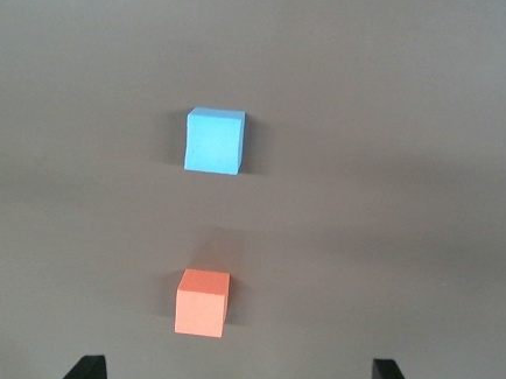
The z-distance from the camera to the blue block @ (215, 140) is 19.4 inches.
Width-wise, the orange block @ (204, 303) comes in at 2.6 inches.
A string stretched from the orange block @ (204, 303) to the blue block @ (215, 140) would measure 8.3 inches.
